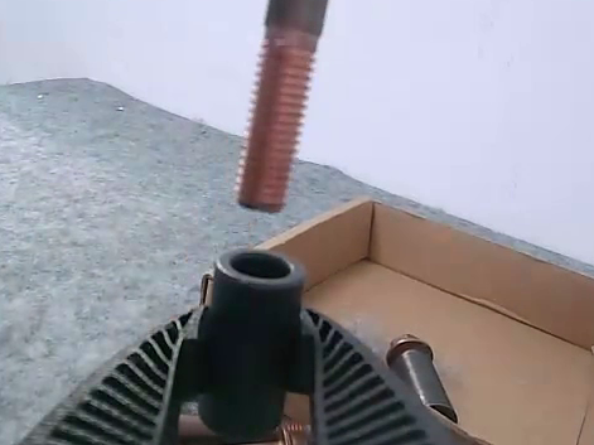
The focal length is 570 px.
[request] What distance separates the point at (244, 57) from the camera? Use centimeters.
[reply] Maybe 53.1cm.
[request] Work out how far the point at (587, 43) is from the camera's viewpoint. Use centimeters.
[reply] Close to 38.2cm.
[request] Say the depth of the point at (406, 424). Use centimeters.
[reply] It's about 8.8cm away.
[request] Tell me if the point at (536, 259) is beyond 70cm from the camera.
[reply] no
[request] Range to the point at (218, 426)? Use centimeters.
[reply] Roughly 11.7cm.
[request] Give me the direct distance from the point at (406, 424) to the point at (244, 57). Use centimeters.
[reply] Around 48.5cm, point to point.
